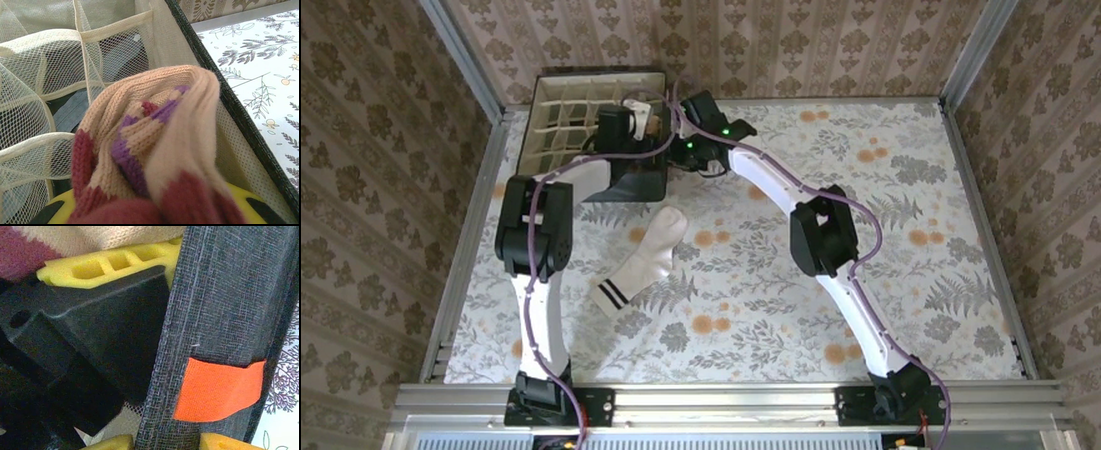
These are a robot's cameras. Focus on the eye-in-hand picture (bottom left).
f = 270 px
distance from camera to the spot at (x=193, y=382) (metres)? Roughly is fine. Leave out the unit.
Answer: 0.08
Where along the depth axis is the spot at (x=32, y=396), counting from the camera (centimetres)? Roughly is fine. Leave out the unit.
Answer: 8
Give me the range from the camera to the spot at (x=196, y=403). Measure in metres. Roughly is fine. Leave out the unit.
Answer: 0.08
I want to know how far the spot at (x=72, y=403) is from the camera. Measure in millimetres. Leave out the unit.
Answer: 87
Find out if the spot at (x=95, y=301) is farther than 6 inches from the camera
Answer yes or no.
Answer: no
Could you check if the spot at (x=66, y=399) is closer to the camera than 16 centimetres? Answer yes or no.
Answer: yes
